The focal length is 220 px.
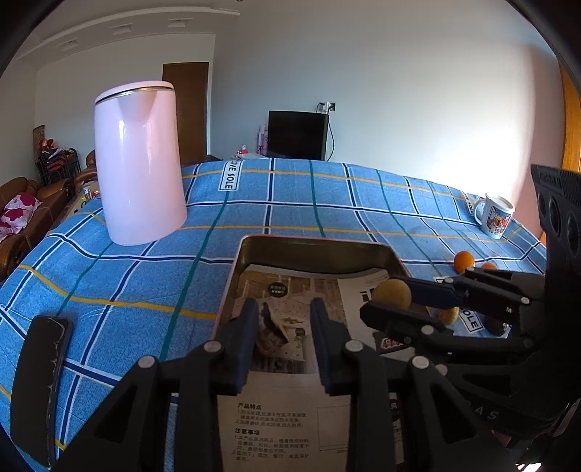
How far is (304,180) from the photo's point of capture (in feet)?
1.34

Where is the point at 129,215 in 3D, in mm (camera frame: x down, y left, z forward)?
(-44, 206, 240)

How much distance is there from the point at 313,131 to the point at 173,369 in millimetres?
1772

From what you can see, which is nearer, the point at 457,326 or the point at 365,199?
the point at 457,326

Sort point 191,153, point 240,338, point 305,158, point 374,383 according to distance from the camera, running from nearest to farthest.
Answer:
point 374,383 → point 240,338 → point 305,158 → point 191,153

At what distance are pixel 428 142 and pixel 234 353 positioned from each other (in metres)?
1.47

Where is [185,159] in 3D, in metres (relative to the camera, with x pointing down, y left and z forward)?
(-1.721, 1.919, 3.772)

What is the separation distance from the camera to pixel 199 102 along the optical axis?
3326 mm

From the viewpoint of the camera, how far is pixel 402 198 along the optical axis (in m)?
0.43

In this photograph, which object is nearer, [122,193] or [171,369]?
[171,369]

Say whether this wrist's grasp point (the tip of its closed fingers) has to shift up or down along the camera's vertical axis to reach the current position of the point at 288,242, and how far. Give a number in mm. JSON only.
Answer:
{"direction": "up", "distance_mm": 41}

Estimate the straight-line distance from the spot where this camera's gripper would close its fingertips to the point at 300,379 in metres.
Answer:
0.06

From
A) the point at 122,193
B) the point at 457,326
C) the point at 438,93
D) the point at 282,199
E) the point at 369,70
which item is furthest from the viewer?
the point at 369,70

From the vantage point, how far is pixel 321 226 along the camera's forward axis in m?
0.33

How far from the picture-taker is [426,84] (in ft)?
2.79

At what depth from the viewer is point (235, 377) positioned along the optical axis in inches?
2.63

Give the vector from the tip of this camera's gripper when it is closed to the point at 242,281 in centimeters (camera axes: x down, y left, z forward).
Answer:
(-0.3, 4.0, 8.2)

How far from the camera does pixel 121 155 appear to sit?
0.20 metres

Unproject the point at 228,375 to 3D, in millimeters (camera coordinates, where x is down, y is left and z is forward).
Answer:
(45, 20, 67)

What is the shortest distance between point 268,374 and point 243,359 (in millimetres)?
76

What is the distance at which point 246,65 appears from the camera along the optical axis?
221.0 centimetres

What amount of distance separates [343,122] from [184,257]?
1.69 meters

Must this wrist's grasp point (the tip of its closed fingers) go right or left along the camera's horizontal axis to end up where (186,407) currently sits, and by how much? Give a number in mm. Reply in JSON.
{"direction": "left", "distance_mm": 28}

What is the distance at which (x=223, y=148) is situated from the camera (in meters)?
3.44

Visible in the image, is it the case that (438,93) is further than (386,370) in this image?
Yes

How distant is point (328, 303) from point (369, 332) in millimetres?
48

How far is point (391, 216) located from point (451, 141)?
106.5cm
